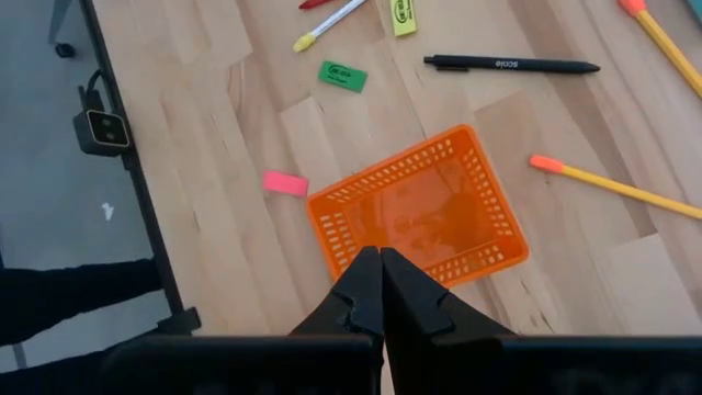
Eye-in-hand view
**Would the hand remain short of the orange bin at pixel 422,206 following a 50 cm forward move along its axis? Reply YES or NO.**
NO

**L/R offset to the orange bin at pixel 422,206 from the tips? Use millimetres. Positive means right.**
61

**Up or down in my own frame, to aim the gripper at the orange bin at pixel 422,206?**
down

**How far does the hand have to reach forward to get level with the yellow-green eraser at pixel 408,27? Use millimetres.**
281

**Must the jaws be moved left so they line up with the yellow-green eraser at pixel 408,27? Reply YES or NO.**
NO

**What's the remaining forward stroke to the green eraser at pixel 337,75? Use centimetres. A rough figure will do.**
29

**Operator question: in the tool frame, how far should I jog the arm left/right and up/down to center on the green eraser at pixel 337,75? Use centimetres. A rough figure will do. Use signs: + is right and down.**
-2, -5

